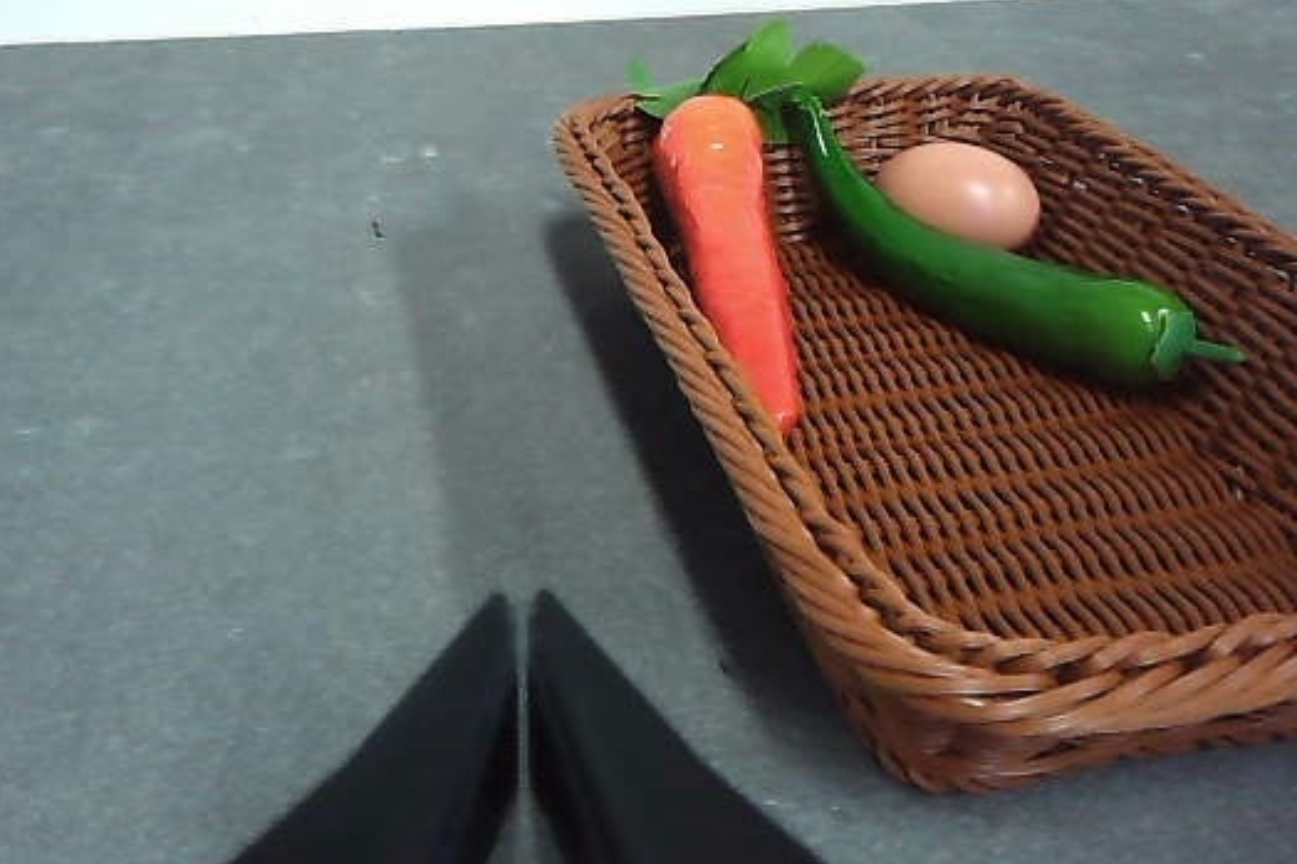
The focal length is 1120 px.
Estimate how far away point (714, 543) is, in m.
0.315
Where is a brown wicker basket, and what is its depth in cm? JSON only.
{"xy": [1025, 677], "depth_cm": 19.2}
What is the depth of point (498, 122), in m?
0.593
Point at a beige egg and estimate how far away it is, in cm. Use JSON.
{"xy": [956, 191], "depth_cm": 40.5}
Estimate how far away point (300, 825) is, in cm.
7.8
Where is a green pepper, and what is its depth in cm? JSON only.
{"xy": [976, 278], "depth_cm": 36.9}
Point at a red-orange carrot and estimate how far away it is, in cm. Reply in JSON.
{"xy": [733, 241], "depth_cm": 35.9}
